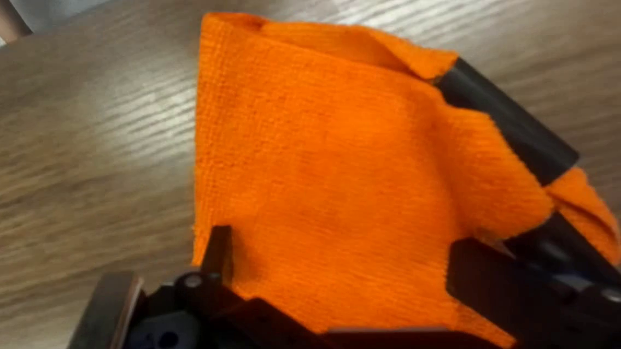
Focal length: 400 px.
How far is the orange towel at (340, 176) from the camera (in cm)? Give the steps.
Physical size: about 14.1 cm
Edge pixels: (195, 166), (596, 196)
Size in the image = sqrt((596 - 195)^2 + (196 - 166)^2) = 402 px
Distance = focal length * physical size / size in the image = 400 * 14.1 / 402 = 14.0 cm
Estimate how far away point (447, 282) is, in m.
0.16
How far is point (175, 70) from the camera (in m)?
0.17
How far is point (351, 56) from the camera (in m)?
0.15
